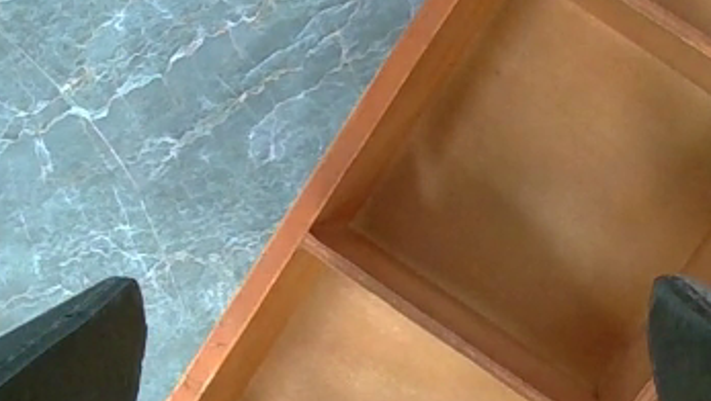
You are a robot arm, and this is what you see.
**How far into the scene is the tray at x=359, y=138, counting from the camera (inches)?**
Its depth is about 7.9 inches.

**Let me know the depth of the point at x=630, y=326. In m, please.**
About 0.230 metres from the camera.

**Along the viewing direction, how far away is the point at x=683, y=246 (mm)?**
That's 226 millimetres.

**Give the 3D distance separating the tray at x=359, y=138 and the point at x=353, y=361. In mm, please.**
That's roughly 77 millimetres.

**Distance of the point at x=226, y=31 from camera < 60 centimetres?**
Yes.

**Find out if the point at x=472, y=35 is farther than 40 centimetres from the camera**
No.

